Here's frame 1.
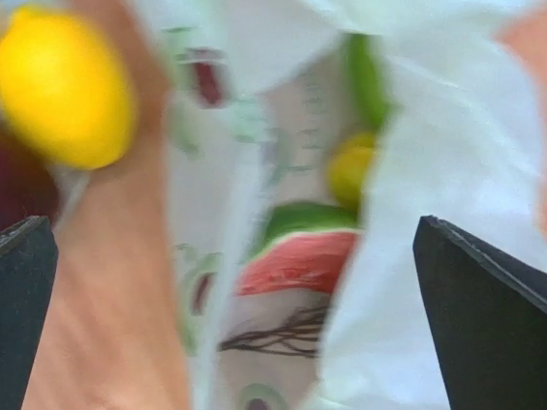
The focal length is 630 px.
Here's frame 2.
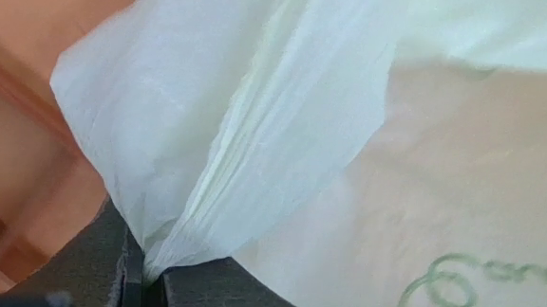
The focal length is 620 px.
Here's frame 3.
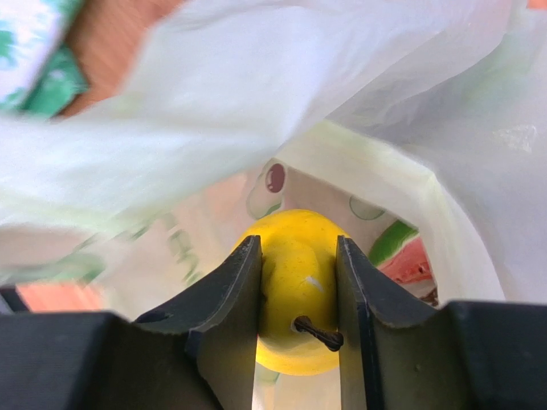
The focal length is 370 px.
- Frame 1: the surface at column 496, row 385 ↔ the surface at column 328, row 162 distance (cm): 35
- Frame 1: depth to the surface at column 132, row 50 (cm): 38
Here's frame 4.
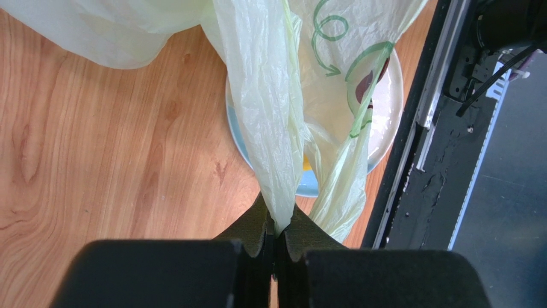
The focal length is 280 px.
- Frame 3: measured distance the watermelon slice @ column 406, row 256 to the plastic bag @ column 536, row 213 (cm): 10
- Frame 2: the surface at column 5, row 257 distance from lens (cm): 35
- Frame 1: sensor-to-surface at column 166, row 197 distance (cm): 39
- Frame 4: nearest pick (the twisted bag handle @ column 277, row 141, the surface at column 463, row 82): twisted bag handle @ column 277, row 141
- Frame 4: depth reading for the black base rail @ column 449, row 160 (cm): 39
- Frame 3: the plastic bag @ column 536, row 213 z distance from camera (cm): 27
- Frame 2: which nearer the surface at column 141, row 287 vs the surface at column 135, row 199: surface at column 141, row 287
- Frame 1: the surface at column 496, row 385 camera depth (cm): 11
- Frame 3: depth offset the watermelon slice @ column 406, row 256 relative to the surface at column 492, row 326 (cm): 26
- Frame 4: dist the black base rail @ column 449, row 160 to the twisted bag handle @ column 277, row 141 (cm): 38
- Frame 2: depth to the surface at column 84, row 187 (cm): 38
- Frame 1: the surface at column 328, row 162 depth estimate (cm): 45
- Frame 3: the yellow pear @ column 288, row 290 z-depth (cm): 12
